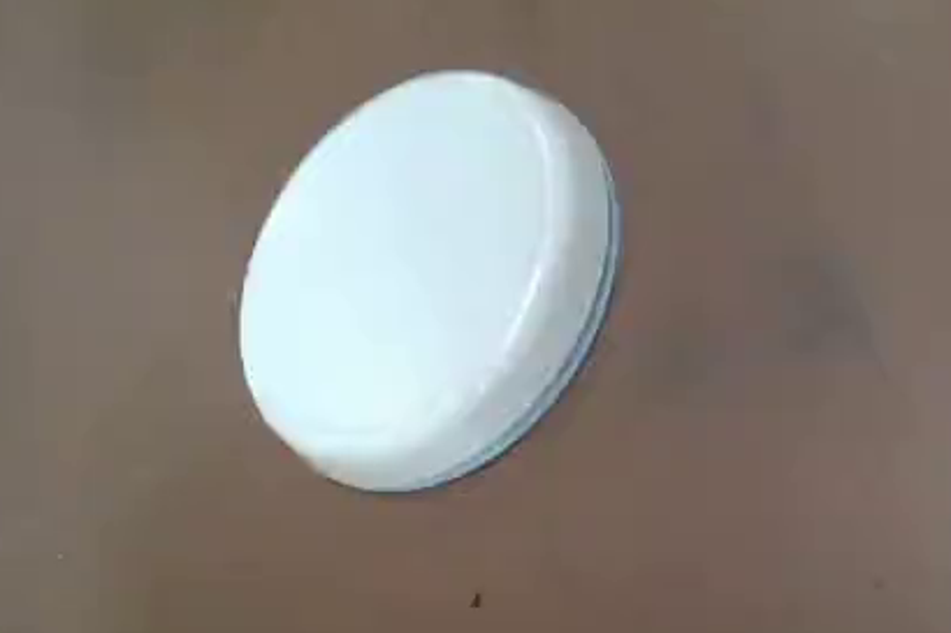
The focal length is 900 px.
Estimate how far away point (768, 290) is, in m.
0.305
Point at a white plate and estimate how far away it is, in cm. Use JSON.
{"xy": [414, 279], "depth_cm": 34.0}
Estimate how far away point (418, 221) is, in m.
0.347
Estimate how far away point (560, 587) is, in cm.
31.0
